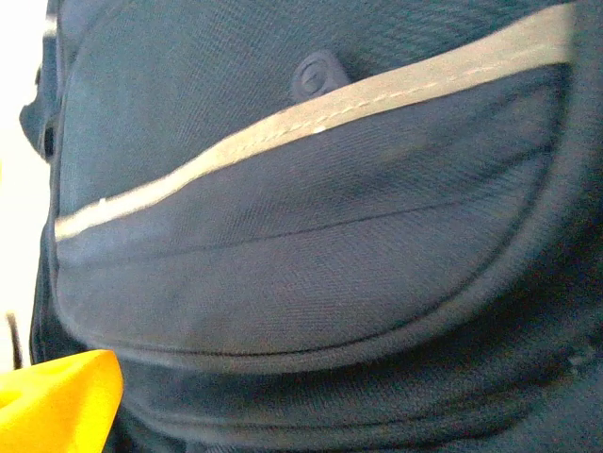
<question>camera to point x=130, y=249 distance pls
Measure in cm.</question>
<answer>16.6 cm</answer>
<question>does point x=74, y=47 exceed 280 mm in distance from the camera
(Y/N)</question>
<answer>N</answer>
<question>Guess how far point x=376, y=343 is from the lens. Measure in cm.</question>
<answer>10.5 cm</answer>
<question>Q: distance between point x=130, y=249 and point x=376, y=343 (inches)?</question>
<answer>4.6 in</answer>
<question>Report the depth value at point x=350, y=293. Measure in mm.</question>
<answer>110 mm</answer>
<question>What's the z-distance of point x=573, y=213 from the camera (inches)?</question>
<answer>3.4 in</answer>
